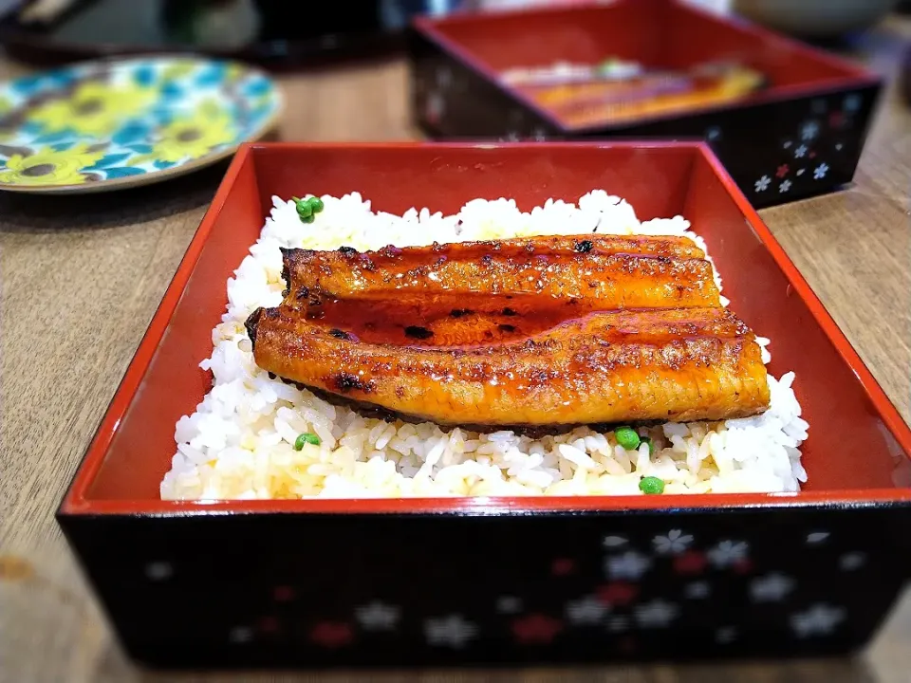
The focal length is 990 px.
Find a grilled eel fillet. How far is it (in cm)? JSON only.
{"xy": [516, 334], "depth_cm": 23.7}
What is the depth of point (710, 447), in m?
0.224
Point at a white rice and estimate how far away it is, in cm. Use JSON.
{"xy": [426, 451], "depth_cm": 22.5}
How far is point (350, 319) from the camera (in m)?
0.237
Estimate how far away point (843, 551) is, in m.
0.182
